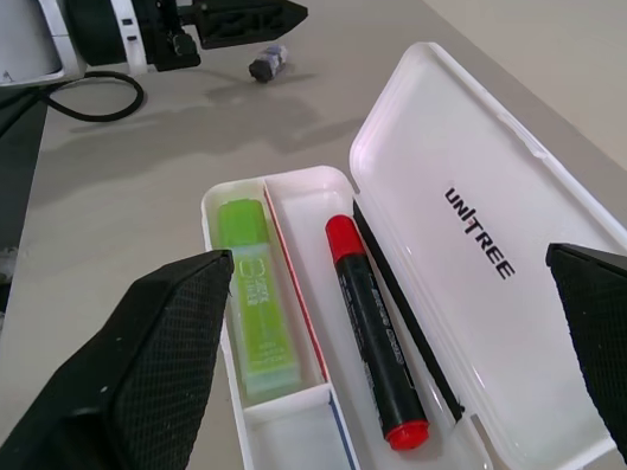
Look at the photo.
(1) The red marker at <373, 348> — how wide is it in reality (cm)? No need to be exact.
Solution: 2 centimetres.
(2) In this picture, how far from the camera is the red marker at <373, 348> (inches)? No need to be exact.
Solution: 8 inches.
